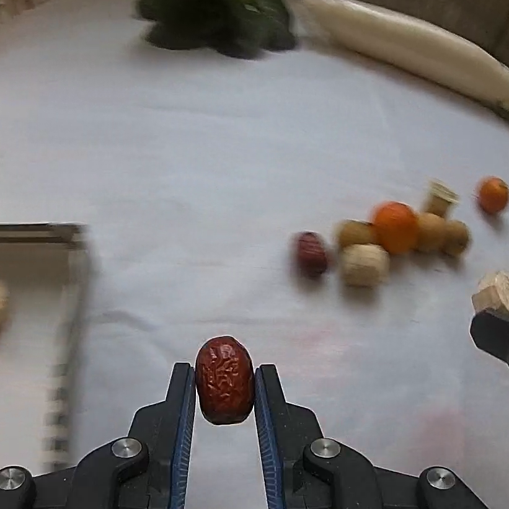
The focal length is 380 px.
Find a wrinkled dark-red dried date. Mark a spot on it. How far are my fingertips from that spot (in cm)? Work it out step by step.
Where the fingertips would meet: pixel (221, 386), depth ≈ 13.1 cm
Wrinkled dark-red dried date: pixel (224, 379), depth ≈ 11.6 cm
Forward = object depth - fingertip depth = 11.6 - 13.1 = -1.5 cm
Right of the fingertips ≈ 0.1 cm
Down from the fingertips ≈ -0.6 cm
Total distance = √(forward² + right² + down²) = √((-1.5)² + 0.1² + (-0.6)²) = 1.6 cm
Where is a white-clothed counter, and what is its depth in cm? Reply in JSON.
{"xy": [178, 142], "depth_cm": 26.2}
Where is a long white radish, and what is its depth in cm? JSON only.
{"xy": [413, 49], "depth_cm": 32.8}
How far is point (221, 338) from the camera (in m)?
0.126
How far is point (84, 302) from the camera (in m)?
0.187
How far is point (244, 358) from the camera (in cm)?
12.1
